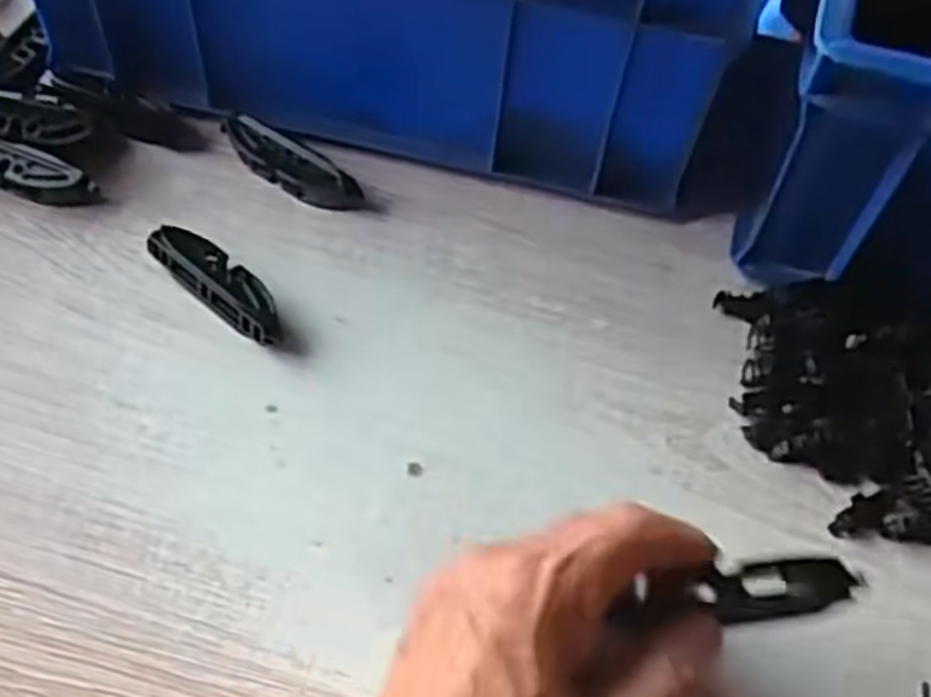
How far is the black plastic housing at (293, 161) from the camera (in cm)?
47.4
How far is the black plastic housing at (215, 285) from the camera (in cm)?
43.5
